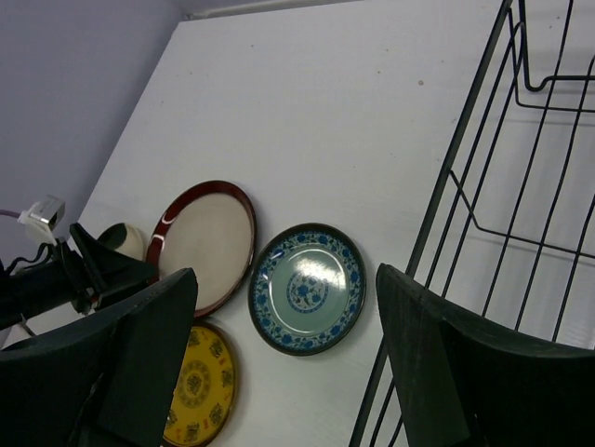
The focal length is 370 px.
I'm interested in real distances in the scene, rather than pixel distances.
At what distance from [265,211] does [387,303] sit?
1.229ft

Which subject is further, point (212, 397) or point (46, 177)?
point (46, 177)

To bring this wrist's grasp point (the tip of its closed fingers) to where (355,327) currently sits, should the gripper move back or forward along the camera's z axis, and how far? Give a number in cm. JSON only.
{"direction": "forward", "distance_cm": 23.3}

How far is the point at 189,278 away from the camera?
0.137 meters

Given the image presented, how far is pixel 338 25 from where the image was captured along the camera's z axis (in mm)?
548

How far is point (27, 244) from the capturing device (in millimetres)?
693

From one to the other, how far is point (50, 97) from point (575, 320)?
837 mm

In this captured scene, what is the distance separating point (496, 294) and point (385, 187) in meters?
0.161

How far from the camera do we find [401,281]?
0.118 m

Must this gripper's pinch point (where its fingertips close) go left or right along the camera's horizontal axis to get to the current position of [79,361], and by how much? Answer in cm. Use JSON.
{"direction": "left", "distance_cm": 3.7}

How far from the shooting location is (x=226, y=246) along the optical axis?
1.641ft

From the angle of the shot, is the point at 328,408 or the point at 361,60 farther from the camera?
the point at 361,60

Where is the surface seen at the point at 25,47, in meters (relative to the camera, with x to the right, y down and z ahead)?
(-0.469, -0.305, 0.623)

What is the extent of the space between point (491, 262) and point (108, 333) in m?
0.342

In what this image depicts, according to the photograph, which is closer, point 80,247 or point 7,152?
point 80,247

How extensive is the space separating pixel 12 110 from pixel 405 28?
65.8cm

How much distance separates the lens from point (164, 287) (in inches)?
4.57

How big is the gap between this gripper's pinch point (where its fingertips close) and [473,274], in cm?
26.1

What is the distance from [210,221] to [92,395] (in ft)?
1.529

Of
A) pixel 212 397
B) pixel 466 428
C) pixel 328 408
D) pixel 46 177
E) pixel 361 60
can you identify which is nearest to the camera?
pixel 466 428

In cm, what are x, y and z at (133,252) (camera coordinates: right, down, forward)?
(-27.0, 4.3, 59.5)

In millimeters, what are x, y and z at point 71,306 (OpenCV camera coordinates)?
(-403, 142, 642)

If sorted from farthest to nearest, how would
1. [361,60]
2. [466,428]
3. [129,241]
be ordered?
[129,241]
[361,60]
[466,428]

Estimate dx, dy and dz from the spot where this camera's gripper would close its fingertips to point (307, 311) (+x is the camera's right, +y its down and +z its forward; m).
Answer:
(0.014, 0.076, 0.264)

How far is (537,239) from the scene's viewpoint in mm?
329

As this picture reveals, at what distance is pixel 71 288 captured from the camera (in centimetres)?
42.9

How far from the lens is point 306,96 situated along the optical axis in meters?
0.530
